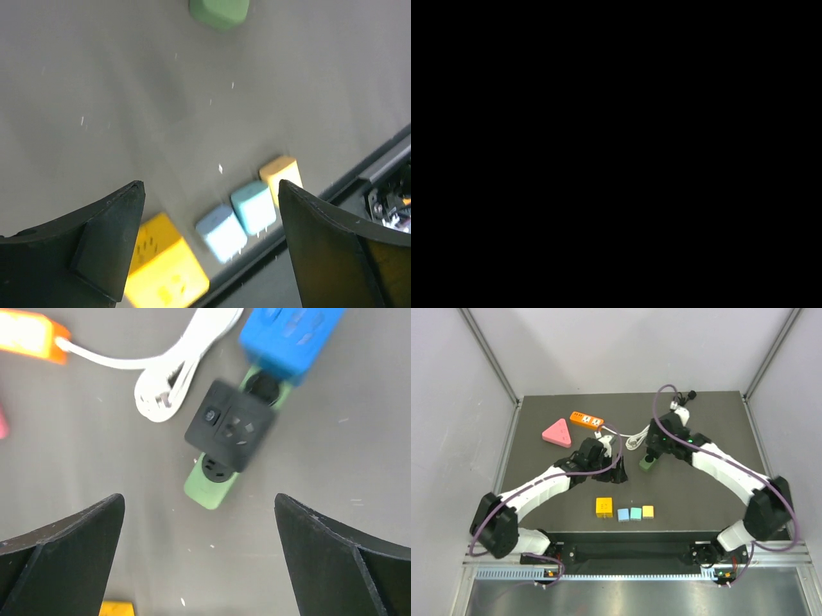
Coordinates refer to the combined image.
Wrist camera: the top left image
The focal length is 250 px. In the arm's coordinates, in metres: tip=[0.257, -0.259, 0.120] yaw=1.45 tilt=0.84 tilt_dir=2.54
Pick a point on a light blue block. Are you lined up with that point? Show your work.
Light blue block: at (221, 232)
Where the gripper would land if lowered vertically: (162, 159)
Gap right in the picture ≈ 0.053 m
Gap up in the picture ≈ -0.077 m
Picture right, in the arm's axes = (cos(yaw), sin(yaw)) = (cos(1.45), sin(1.45)) = (0.121, 0.993)
Picture up, in the arm's axes = (-sin(yaw), cos(yaw)) = (-0.993, 0.121)
Move = gap right * picture right + gap up * picture up = 0.053 * (0.121, 0.993) + (-0.077) * (-0.993, 0.121) = (0.083, 0.043) m
Target = tip + move = (0.257, -0.259) + (0.083, 0.043) = (0.340, -0.216) m
Length of the move = sqrt(0.083^2 + 0.043^2) = 0.093 m
Lined up (within 0.02 m)? 0.093 >= 0.02, so no
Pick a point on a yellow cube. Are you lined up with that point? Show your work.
Yellow cube: at (165, 269)
Where the gripper would land if lowered vertically: (162, 159)
Gap right in the picture ≈ -0.016 m
Gap up in the picture ≈ -0.079 m
Picture right, in the arm's axes = (cos(yaw), sin(yaw)) = (cos(1.45), sin(1.45)) = (0.121, 0.993)
Picture up, in the arm's axes = (-sin(yaw), cos(yaw)) = (-0.993, 0.121)
Move = gap right * picture right + gap up * picture up = -0.016 * (0.121, 0.993) + (-0.079) * (-0.993, 0.121) = (0.077, -0.025) m
Target = tip + move = (0.257, -0.259) + (0.077, -0.025) = (0.334, -0.284) m
Length of the move = sqrt(0.077^2 + (-0.025)^2) = 0.081 m
Lined up (within 0.02 m)? 0.081 >= 0.02, so no
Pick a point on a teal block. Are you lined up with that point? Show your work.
Teal block: at (254, 205)
Where the gripper would land if lowered vertically: (162, 159)
Gap right in the picture ≈ 0.094 m
Gap up in the picture ≈ -0.055 m
Picture right, in the arm's axes = (cos(yaw), sin(yaw)) = (cos(1.45), sin(1.45)) = (0.121, 0.993)
Picture up, in the arm's axes = (-sin(yaw), cos(yaw)) = (-0.993, 0.121)
Move = gap right * picture right + gap up * picture up = 0.094 * (0.121, 0.993) + (-0.055) * (-0.993, 0.121) = (0.066, 0.087) m
Target = tip + move = (0.257, -0.259) + (0.066, 0.087) = (0.323, -0.172) m
Length of the move = sqrt(0.066^2 + 0.087^2) = 0.109 m
Lined up (within 0.02 m)? 0.109 >= 0.02, so no
